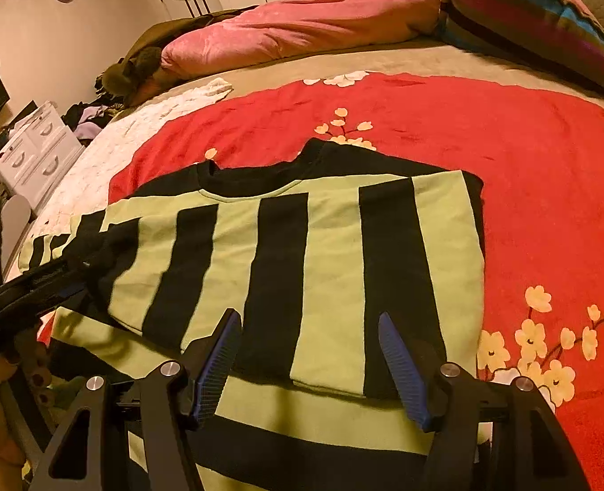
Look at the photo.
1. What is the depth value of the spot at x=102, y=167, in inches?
about 20.1 in
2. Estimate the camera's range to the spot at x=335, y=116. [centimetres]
about 30.9 cm
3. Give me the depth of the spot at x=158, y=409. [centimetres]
about 5.8 cm
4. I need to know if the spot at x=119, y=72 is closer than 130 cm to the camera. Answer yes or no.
yes
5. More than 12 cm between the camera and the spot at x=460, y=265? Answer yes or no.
yes
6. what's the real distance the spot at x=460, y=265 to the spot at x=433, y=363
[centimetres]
about 10.1 cm
